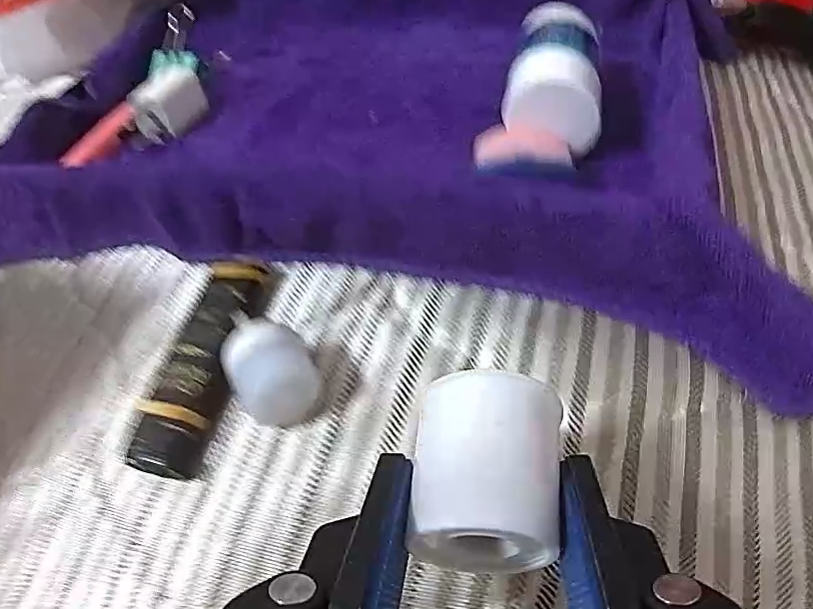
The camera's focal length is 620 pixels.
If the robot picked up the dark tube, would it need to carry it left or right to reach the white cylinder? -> right
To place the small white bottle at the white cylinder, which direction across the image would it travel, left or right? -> right
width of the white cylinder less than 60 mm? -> yes
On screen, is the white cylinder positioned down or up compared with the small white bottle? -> down
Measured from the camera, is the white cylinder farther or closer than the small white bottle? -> closer
